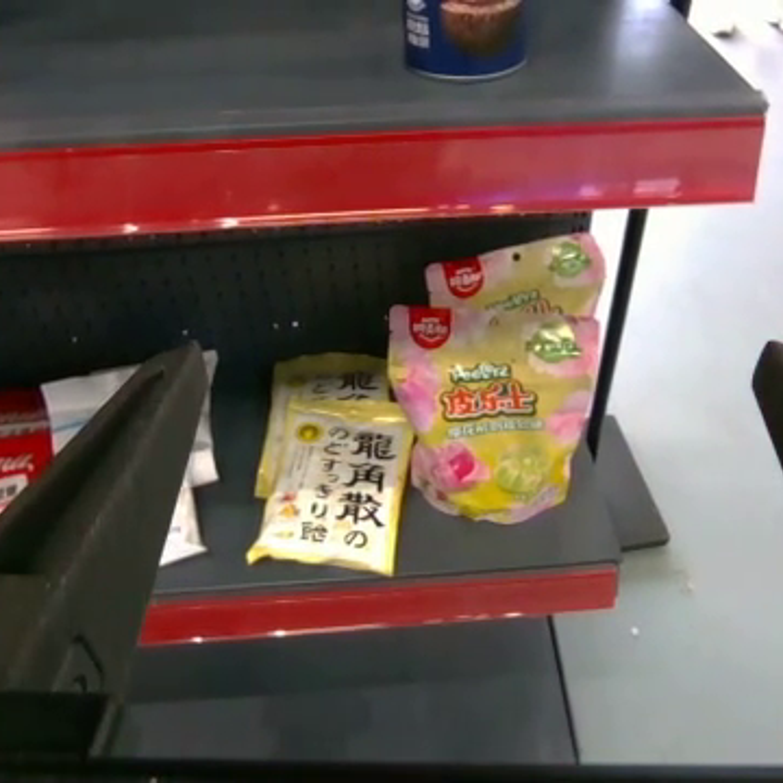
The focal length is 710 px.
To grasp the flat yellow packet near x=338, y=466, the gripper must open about 12 centimeters.
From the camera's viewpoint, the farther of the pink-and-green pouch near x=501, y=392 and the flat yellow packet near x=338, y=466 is the flat yellow packet.
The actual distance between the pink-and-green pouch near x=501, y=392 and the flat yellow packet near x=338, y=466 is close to 19 centimeters.
